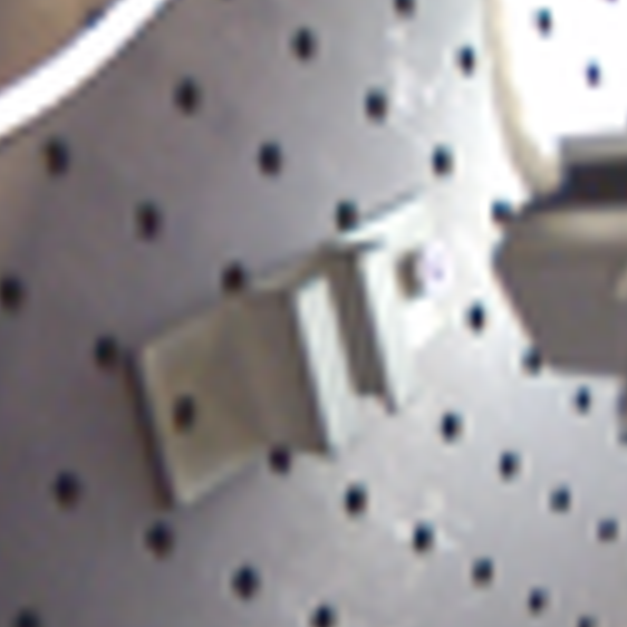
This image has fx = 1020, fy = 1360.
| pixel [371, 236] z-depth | 25.9 centimeters |
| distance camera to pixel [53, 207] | 21.7 centimeters |
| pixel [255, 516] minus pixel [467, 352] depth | -3.8 centimeters |
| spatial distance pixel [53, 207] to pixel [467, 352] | 12.2 centimeters |
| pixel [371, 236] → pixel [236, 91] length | 4.5 centimeters |
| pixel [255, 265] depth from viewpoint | 24.6 centimeters |
